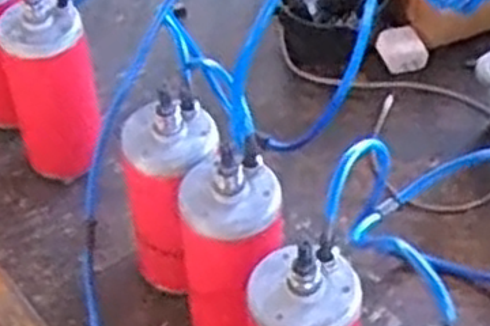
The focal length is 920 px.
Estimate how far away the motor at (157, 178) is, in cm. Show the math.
Edge pixels: (191, 96), (149, 285)
Physical size ≈ 16.1 cm
Apparent size = sqrt((191 - 149)^2 + (285 - 96)^2) = 194 px
Distance from the camera = focal length * physical size / apparent size = 920 * 16.1 / 194 = 76.4 cm
